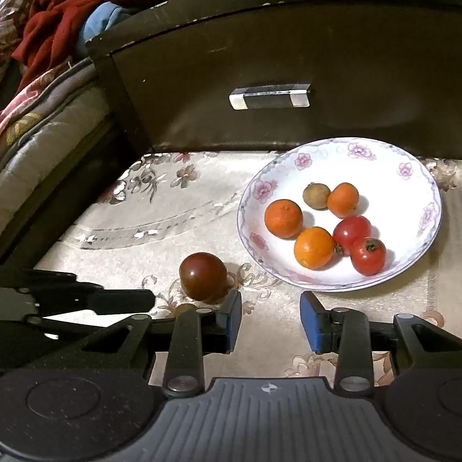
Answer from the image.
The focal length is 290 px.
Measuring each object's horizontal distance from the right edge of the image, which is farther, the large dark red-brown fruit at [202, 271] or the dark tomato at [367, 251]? The large dark red-brown fruit
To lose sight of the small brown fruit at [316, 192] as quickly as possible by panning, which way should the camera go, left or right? Left
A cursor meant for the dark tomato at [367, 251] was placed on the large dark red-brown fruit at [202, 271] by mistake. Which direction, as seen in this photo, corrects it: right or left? Right
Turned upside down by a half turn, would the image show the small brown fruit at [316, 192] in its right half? No
